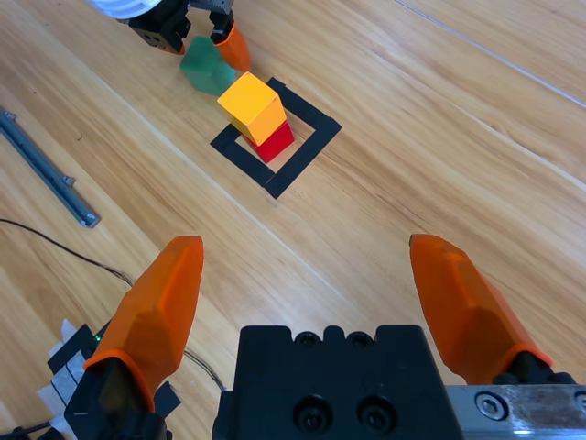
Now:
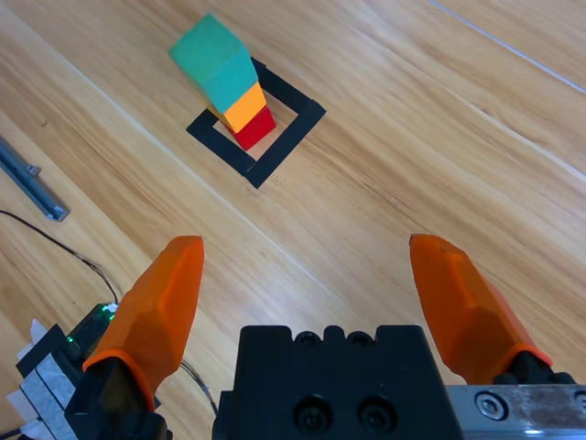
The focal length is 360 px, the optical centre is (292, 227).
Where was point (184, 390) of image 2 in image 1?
[203, 389]
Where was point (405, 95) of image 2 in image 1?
[416, 113]
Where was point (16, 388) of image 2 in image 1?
[47, 383]
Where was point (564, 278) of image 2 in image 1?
[573, 287]
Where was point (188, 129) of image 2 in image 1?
[211, 143]
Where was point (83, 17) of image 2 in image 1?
[118, 42]
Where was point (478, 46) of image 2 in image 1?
[486, 66]
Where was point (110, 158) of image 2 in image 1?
[139, 169]
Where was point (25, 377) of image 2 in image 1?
[55, 373]
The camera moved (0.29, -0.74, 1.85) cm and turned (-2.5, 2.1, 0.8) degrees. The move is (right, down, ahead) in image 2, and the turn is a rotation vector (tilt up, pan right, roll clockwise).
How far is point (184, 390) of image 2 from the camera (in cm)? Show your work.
Same point in image 1: (203, 389)
Lens distortion: small
Corrected for the turn = (203, 389) rotated by (2.5, -2.1, -0.8) degrees = (193, 373)
Parallax in y = 373 - 390 = -17 px
Pixels from centre = 373 - 227 = 146 px
Depth = (focal length * move down - pixels from centre * move ahead) / parallax = (360 * (-0.74) - 146 * 1.85) / (-17) = (-266.4 - 270.1) / (-17) = -536.5 / (-17) = 31.6 cm
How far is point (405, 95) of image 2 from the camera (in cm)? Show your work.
Same point in image 1: (416, 113)
Lens distortion: small
Corrected for the turn = (416, 113) rotated by (2.5, -2.1, -0.8) degrees = (401, 95)
Parallax in x = 401 - 405 = -4 px, too small to triangulate
Estimated depth ~ 34.1 cm
